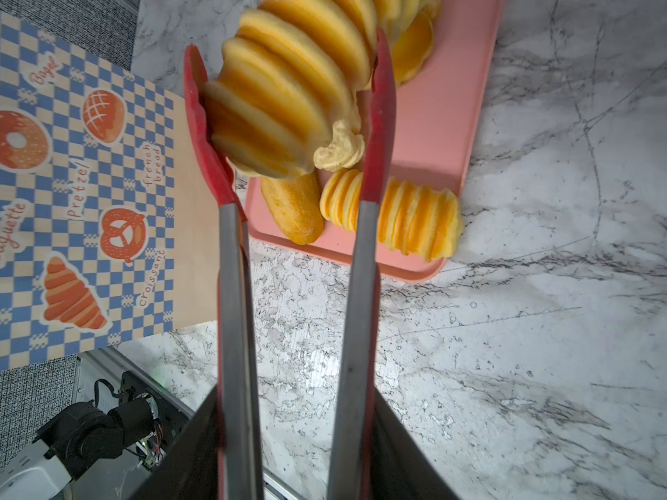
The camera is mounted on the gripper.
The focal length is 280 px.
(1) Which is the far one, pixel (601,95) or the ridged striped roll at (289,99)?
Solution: pixel (601,95)
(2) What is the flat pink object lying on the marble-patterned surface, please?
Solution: A pink tray.
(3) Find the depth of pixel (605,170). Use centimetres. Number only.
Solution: 25.8
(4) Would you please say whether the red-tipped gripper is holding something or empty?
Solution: The gripper is holding a ridged, bread-like item.
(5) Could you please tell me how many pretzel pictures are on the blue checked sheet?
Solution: There is one pretzel picture on the sheet.
